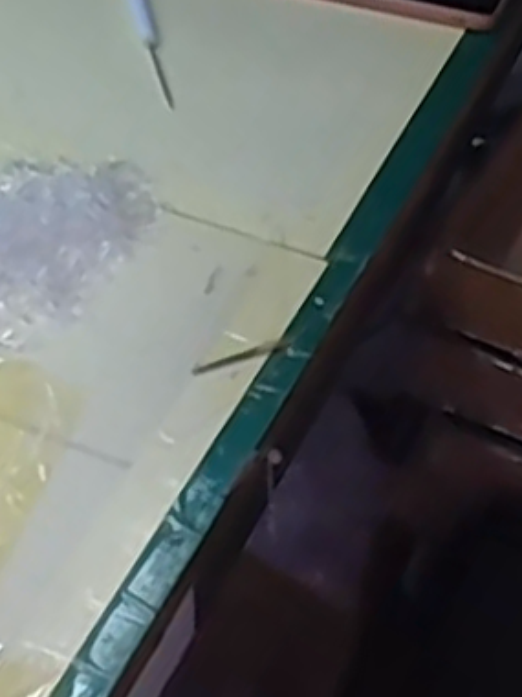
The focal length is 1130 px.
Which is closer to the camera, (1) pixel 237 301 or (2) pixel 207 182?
(1) pixel 237 301

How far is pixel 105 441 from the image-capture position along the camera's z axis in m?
0.430

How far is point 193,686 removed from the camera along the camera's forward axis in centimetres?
85.5

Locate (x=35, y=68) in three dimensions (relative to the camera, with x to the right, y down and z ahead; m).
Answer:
(-0.118, -0.146, 0.592)

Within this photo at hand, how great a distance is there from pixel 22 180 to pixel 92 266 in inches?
2.84

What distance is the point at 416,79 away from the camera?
592 millimetres

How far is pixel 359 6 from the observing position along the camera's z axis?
2.048 ft

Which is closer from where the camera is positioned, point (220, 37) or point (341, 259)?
point (341, 259)

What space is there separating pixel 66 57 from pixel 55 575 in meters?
0.309

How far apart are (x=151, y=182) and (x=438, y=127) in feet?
0.484

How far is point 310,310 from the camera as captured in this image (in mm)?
473

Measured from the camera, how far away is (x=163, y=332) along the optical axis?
18.30 inches

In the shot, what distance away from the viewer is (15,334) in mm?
462

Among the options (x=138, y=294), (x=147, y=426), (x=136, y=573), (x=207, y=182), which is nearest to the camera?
(x=136, y=573)

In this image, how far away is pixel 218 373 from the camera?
17.69 inches

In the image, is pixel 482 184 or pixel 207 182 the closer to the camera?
pixel 207 182

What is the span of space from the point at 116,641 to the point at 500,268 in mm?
278

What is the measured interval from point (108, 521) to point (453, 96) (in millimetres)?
299

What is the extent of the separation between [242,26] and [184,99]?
71 mm

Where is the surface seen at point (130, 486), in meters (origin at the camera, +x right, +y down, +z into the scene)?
(-0.048, 0.051, 0.416)

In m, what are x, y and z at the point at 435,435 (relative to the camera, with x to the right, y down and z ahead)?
(0.096, 0.048, 0.621)

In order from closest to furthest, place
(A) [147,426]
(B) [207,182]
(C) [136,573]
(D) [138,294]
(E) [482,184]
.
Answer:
(C) [136,573] → (A) [147,426] → (D) [138,294] → (B) [207,182] → (E) [482,184]

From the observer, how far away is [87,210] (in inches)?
19.82
